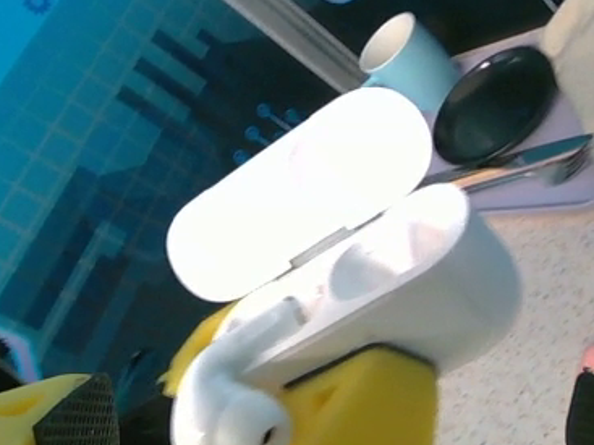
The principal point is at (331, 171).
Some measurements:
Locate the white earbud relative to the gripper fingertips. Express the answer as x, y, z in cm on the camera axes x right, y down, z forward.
(-1.8, 0.6, 0.8)

